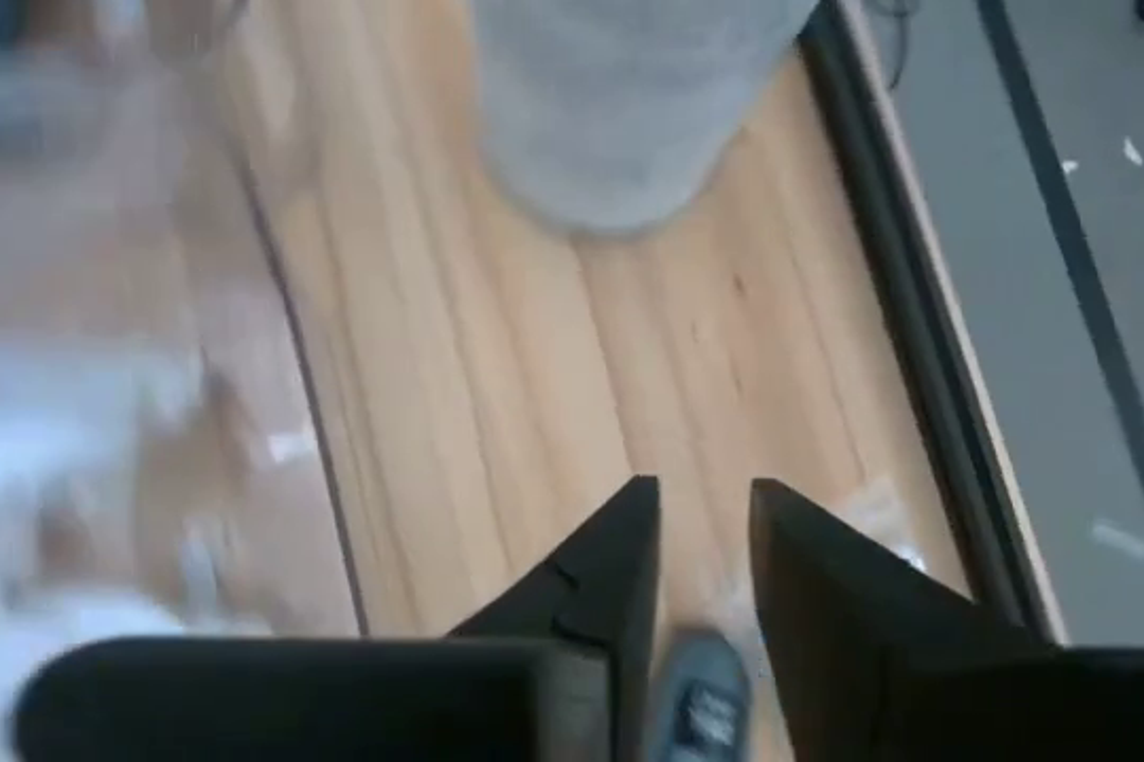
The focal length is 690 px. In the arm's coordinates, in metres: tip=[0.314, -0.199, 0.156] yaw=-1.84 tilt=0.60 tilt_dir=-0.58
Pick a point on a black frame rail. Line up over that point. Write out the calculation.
Black frame rail: pixel (912, 363)
Going straight down, the gripper lands at: (592, 519)
Error right in the image ≈ 0.139 m
Error up in the image ≈ 0.067 m
Image right, in the arm's axes = (cos(yaw), sin(yaw)) = (cos(-1.84), sin(-1.84)) = (-0.266, -0.964)
Image up, in the arm's axes = (-sin(yaw), cos(yaw)) = (0.964, -0.266)
Move = error right × image right + error up × image up = 0.139 × (-0.266, -0.964) + 0.067 × (0.964, -0.266) = (0.028, -0.152) m
New position = tip + move = (0.314, -0.199) + (0.028, -0.152) = (0.342, -0.351) m
Distance to move = √(0.028² + (-0.152)²) = 0.155 m
Lined up to begin with (within 0.02 m)? 0.155 ≥ 0.02, so no
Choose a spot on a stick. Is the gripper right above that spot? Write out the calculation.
Stick: pixel (704, 710)
Going straight down, the gripper lands at: (592, 519)
Error right in the image ≈ 0.038 m
Error up in the image ≈ -0.066 m
Image right, in the arm's axes = (cos(yaw), sin(yaw)) = (cos(-1.84), sin(-1.84)) = (-0.266, -0.964)
Image up, in the arm's axes = (-sin(yaw), cos(yaw)) = (0.964, -0.266)
Move = error right × image right + error up × image up = 0.038 × (-0.266, -0.964) + (-0.066) × (0.964, -0.266) = (-0.074, -0.019) m
New position = tip + move = (0.314, -0.199) + (-0.074, -0.019) = (0.240, -0.218) m
Distance to move = √((-0.074)² + (-0.019)²) = 0.076 m
Lined up (within 0.02 m)? 0.076 ≥ 0.02, so no
